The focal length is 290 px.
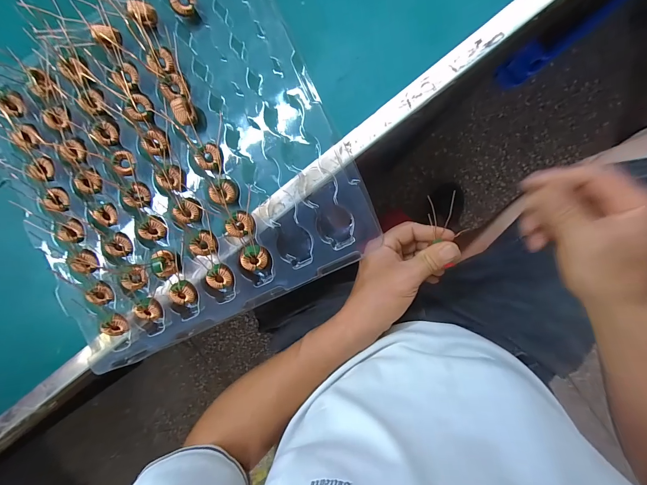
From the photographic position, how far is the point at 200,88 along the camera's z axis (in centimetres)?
24.9

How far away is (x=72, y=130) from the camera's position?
0.861 feet

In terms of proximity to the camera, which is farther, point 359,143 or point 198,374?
point 198,374

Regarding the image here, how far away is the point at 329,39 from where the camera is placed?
0.813ft

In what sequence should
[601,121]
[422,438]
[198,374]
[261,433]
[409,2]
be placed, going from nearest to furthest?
[422,438]
[409,2]
[261,433]
[601,121]
[198,374]

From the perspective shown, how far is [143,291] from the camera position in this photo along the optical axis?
0.262 m

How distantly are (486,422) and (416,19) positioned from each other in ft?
1.072

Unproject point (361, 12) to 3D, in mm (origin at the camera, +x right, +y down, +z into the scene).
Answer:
(32, -193, 245)

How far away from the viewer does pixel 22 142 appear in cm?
26.6

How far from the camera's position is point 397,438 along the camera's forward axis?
0.219m

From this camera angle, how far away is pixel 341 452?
21.6 centimetres

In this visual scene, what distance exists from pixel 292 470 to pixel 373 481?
0.062m

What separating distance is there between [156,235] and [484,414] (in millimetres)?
310

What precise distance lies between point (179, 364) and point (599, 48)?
5.281 feet

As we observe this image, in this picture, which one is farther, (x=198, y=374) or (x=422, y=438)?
(x=198, y=374)

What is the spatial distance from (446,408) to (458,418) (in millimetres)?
12

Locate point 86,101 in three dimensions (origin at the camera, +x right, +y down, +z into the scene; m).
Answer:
(-0.208, -0.124, 0.257)

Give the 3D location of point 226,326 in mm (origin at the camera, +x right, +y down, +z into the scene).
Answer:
(-350, 302, 1055)

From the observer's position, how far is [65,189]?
26.7 centimetres

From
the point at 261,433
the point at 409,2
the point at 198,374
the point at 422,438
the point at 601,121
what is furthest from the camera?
the point at 198,374

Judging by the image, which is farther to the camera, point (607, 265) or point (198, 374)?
point (198, 374)

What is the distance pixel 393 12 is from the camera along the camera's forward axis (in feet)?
0.803

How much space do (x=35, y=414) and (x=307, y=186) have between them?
0.374 metres
